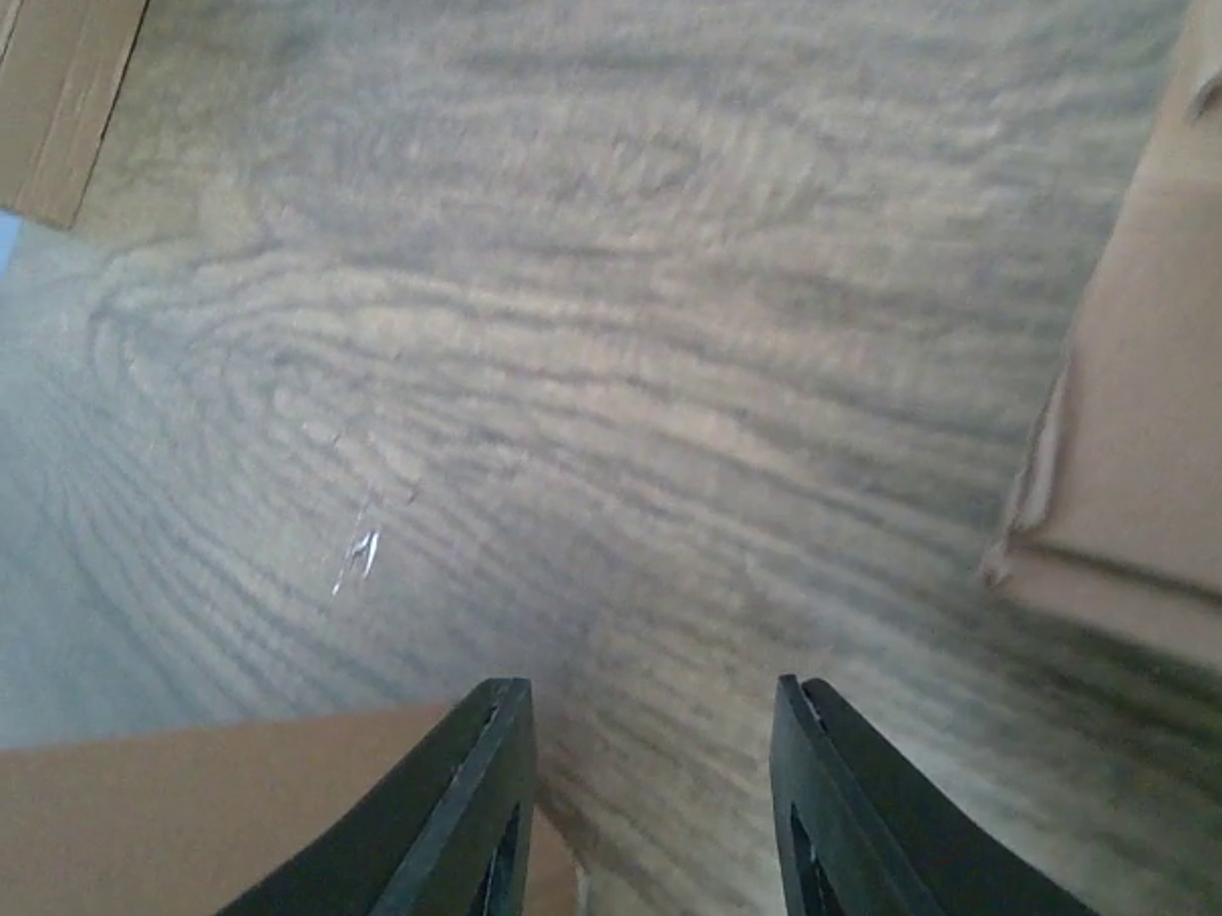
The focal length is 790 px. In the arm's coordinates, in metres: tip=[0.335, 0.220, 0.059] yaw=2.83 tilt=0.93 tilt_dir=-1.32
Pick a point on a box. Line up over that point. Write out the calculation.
Box: pixel (1148, 512)
Spot straight below the gripper: (816, 715)
Offset right in the image ≈ 0.054 m
Offset up in the image ≈ 0.022 m
Image right, in the arm's axes = (cos(yaw), sin(yaw)) = (cos(2.83), sin(2.83)) = (-0.952, 0.307)
Image up, in the arm's axes = (-sin(yaw), cos(yaw)) = (-0.307, -0.952)
Move = offset right · image right + offset up · image up = 0.054 · (-0.952, 0.307) + 0.022 · (-0.307, -0.952) = (-0.058, -0.004) m
Target = tip + move = (0.335, 0.220) + (-0.058, -0.004) = (0.277, 0.216) m
Length of the move = √((-0.058)² + (-0.004)²) = 0.058 m
Lined up already (within 0.02 m)? 0.058 ≥ 0.02, so no
